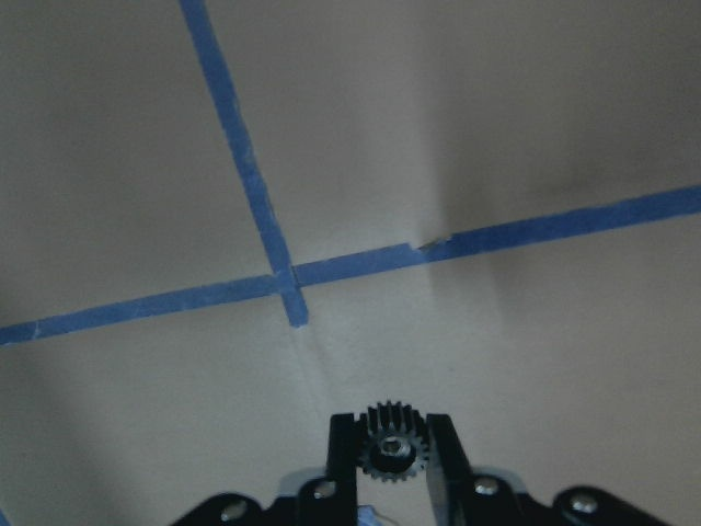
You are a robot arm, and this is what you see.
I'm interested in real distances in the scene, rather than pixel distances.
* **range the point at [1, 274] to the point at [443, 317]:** 0.203 m.
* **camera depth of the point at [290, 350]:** 0.217 m.
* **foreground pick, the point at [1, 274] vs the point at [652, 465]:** The point at [652, 465].
